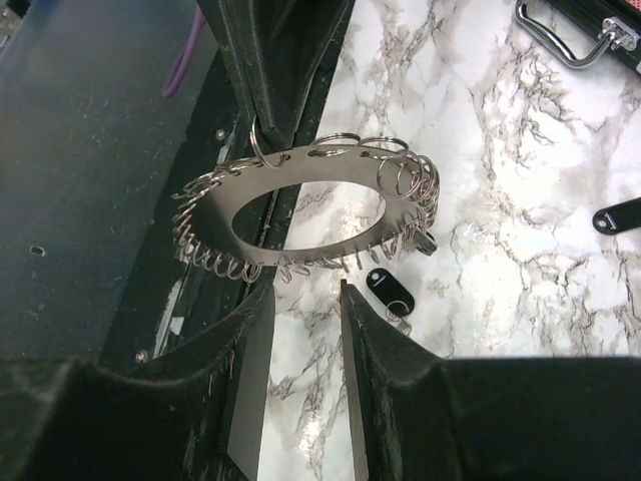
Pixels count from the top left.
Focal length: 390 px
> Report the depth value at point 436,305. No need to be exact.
Point 436,305 sits about 316 millimetres away.
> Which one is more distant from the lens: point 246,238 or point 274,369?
Point 246,238 lies farther out.
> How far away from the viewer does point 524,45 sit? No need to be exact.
About 379 millimetres.
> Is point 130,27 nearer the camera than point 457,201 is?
No.
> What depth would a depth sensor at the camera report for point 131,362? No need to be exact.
Around 361 millimetres.
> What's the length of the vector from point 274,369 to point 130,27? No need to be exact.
I'd say 507 millimetres.
